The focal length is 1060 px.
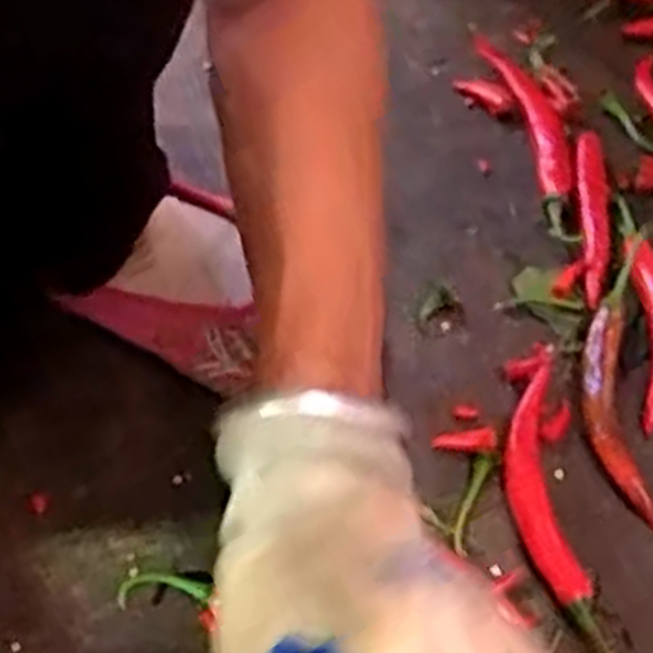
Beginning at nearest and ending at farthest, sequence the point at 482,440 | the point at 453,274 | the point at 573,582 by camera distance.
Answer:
the point at 573,582, the point at 482,440, the point at 453,274

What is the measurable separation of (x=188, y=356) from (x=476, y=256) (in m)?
0.161

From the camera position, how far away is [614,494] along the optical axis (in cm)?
46.5

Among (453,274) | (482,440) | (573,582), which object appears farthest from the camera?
(453,274)

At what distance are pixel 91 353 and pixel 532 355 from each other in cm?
21.0

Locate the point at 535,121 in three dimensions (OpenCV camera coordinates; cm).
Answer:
(12.0, -11.6, 60.7)

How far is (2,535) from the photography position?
1.591ft

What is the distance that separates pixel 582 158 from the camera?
57.8 cm

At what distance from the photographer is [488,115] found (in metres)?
0.616

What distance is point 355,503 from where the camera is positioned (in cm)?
31.2

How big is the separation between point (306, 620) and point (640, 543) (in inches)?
8.87

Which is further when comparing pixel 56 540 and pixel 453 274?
pixel 453 274

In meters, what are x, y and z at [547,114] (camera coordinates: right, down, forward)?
(0.127, -0.121, 0.609)

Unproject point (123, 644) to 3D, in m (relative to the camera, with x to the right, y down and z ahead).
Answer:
(-0.084, 0.133, 0.445)

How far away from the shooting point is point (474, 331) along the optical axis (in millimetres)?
527

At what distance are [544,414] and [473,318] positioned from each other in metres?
0.067

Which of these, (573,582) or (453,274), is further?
(453,274)

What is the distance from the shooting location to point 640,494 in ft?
1.495

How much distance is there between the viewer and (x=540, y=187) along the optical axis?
57.7cm

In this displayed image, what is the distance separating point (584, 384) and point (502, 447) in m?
0.053

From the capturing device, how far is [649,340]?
1.671 ft

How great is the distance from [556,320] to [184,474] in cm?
19.7

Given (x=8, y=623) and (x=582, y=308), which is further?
(x=582, y=308)
